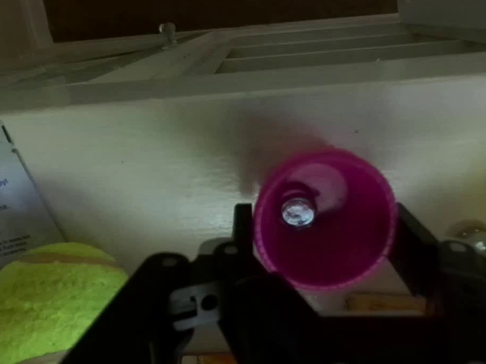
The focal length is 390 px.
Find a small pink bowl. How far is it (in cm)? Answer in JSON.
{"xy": [331, 236], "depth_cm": 17.0}
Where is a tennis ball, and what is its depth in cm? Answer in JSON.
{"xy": [49, 300], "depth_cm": 14.9}
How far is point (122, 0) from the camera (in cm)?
115.3
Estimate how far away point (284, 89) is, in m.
0.165
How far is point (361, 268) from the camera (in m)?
0.153
